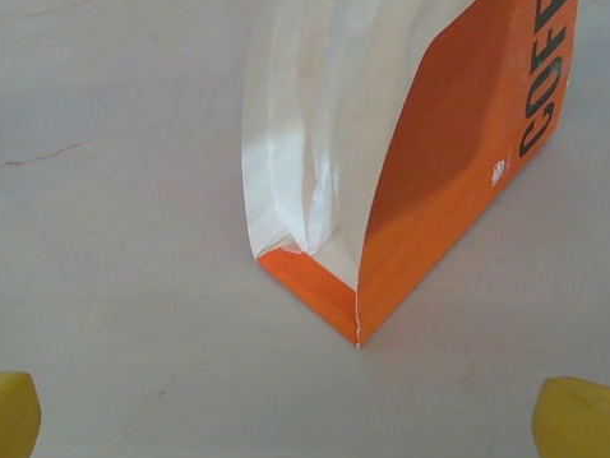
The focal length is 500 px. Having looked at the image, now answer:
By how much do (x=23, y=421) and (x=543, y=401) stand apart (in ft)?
0.312

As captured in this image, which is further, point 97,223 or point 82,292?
point 97,223

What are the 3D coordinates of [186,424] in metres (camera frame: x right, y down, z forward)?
(-0.039, 0.064, 0.164)

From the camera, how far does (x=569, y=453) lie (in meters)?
0.087

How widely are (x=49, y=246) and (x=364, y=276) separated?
5.81 inches

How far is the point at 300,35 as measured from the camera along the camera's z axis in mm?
154

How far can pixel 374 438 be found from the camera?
0.509 feet

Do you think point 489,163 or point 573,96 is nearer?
point 489,163

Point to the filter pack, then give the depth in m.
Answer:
(447, 133), 0.148 m

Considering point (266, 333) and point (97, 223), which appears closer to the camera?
point (266, 333)

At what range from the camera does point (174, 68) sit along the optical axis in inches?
11.55

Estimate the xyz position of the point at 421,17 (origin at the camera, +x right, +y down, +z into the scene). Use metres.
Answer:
(0.030, -0.054, 0.129)

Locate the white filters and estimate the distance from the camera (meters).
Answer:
(319,81), 0.152 meters

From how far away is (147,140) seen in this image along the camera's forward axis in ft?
0.835

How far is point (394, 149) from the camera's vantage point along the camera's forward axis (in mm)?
133

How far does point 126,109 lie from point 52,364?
149 millimetres

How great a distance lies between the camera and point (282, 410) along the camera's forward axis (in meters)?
0.163

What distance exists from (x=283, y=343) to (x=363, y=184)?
0.067 meters

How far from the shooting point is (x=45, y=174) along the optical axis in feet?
0.815
